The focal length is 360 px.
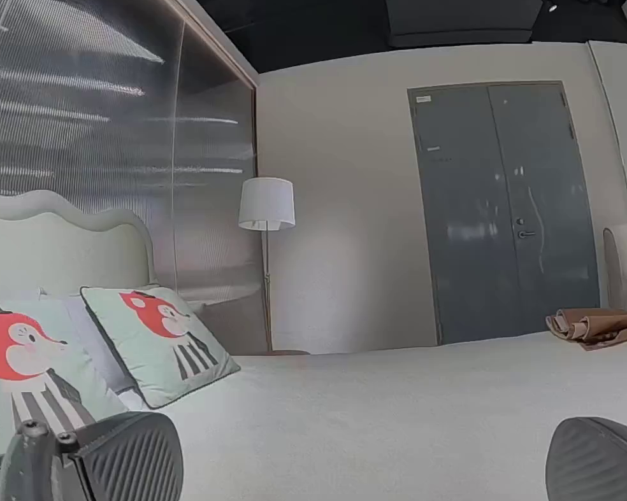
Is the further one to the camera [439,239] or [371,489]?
[439,239]

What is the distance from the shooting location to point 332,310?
9.652 ft

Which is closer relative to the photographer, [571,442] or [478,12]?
[571,442]

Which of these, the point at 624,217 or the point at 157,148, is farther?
the point at 624,217

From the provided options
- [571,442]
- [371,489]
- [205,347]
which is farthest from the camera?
[205,347]

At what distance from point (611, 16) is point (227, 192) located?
425.5 cm

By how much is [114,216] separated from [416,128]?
242.6 cm

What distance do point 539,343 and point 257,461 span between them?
93.4cm

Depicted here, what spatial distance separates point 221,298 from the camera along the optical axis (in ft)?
7.69

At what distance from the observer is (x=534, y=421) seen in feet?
1.62

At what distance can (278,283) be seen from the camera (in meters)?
3.07

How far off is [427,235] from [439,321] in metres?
0.71

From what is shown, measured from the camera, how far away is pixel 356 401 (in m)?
0.78

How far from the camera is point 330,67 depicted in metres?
3.11

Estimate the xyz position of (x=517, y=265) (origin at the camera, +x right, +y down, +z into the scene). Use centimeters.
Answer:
(164.4, 12.8, 261.7)

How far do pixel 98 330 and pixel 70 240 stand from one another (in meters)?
0.42

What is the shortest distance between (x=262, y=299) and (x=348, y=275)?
72.7 centimetres

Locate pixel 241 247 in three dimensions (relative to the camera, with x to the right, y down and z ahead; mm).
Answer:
(-553, -24, 2741)

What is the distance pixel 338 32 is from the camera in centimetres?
310.5

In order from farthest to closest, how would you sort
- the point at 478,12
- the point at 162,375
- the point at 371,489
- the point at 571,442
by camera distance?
the point at 478,12
the point at 162,375
the point at 371,489
the point at 571,442

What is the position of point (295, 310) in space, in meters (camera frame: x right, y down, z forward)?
(-0.152, 0.505, 3.014)

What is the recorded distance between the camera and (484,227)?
8.860 ft

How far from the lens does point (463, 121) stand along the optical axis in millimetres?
2778
